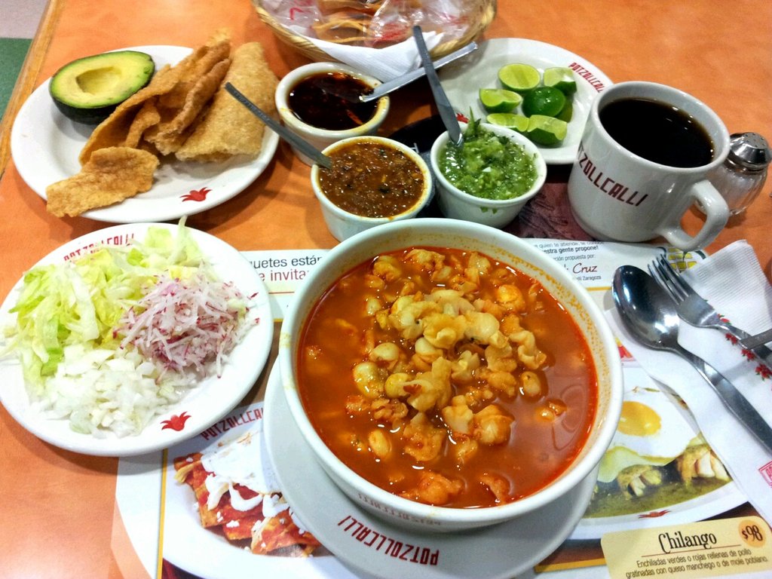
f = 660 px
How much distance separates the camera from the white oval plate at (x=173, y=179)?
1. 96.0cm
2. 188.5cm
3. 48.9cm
3

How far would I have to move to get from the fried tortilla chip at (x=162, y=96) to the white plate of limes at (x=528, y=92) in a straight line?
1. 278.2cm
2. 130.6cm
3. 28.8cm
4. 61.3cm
3

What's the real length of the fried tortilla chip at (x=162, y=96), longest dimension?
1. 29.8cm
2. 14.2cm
2

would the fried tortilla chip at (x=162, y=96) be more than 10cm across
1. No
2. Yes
1

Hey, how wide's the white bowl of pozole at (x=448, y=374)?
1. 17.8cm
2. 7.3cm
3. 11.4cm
1

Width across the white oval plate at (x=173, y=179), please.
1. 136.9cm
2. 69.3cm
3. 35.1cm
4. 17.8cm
4

